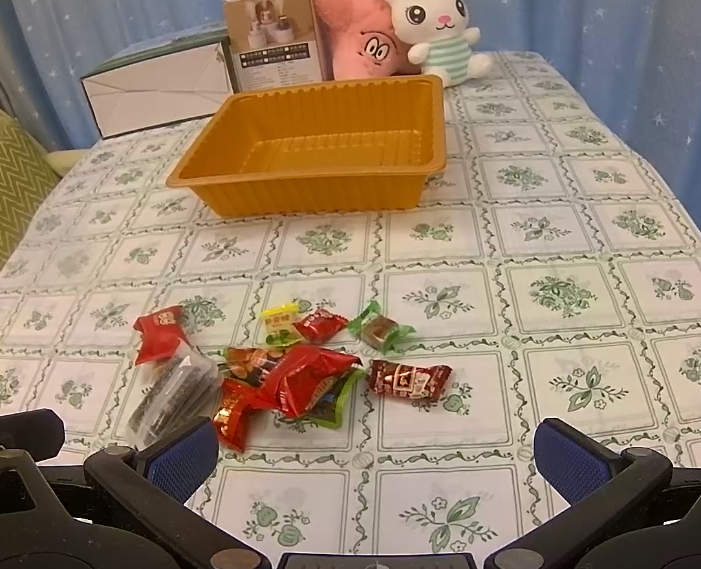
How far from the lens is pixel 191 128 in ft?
2.270

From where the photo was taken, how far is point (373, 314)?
34.7cm

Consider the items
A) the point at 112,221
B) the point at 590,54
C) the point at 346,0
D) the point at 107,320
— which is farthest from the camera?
the point at 590,54

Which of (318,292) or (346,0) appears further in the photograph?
(346,0)

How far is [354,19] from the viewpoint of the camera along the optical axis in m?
0.642

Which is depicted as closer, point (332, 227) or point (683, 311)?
point (683, 311)

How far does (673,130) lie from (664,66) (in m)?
0.137

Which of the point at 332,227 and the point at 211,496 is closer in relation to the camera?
the point at 211,496

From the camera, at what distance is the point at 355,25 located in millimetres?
646

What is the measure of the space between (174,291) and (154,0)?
890 mm

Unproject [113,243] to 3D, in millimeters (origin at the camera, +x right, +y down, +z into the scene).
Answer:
(-269, -48, 502)

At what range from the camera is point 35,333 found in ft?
1.351

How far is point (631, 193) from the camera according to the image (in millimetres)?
431

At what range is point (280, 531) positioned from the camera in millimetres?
252

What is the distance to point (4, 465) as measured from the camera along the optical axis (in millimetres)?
70

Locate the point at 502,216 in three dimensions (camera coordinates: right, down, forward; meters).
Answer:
(0.141, -0.064, 0.431)

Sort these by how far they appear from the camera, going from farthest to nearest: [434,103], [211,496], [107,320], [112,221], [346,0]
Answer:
1. [346,0]
2. [112,221]
3. [434,103]
4. [107,320]
5. [211,496]

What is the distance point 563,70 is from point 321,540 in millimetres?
915

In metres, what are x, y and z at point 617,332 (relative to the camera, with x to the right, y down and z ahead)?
(0.195, 0.034, 0.314)

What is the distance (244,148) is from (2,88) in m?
1.282

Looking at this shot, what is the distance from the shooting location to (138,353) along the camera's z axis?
1.141 feet

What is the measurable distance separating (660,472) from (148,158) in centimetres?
70.3

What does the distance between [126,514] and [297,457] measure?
231 millimetres
